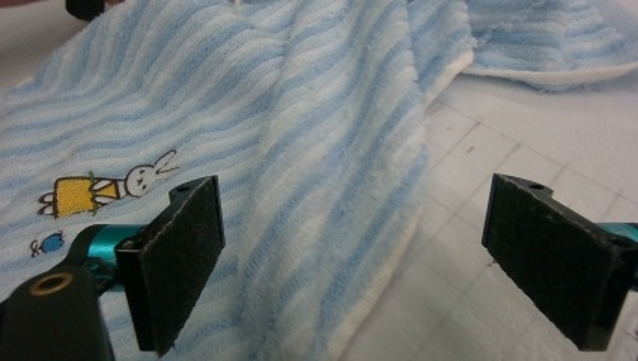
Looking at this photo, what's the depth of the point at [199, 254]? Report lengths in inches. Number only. 3.2
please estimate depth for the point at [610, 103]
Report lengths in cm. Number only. 14.9
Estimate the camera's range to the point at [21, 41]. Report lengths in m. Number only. 0.248
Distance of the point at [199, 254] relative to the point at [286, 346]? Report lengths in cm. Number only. 4.7
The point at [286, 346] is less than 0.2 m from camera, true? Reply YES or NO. YES
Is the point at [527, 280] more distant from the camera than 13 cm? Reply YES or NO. NO
